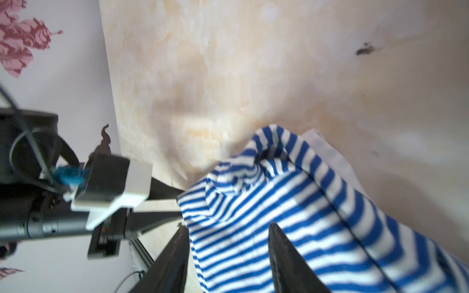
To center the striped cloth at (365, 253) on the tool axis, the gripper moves 79mm right and 9mm down.
